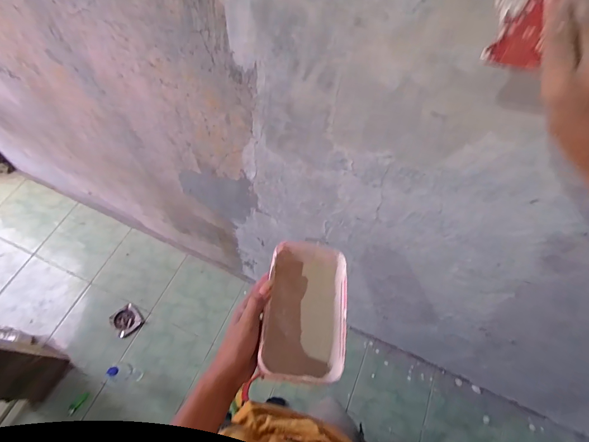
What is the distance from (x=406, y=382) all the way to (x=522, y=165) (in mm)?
1193

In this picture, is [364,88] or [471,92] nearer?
[471,92]

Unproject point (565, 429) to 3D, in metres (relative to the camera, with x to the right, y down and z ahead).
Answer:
(1.063, 0.816, 1.335)

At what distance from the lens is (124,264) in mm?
1508

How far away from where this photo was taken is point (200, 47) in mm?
540

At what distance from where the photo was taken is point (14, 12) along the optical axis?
2.203 ft

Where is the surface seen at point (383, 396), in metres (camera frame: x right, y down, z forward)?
(0.357, 0.702, 1.365)

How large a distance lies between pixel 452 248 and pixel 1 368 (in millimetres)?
1343

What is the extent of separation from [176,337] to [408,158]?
1224 mm

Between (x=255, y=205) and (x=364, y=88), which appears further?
(x=255, y=205)

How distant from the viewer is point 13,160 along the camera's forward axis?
5.190ft

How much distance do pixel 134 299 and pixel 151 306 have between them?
83mm

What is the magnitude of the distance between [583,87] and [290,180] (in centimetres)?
54.8

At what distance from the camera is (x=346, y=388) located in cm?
136.4

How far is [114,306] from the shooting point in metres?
1.40

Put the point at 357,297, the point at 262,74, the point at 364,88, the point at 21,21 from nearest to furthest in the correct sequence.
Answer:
the point at 364,88, the point at 262,74, the point at 21,21, the point at 357,297

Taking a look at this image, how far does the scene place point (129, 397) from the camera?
126.0 cm

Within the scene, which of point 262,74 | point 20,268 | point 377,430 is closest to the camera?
point 262,74

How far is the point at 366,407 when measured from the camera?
1342 millimetres

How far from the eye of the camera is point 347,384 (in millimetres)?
1368

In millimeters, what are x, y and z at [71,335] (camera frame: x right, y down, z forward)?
(-904, 464, 1383)

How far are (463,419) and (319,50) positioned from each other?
154.1 cm

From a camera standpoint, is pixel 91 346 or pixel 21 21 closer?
pixel 21 21
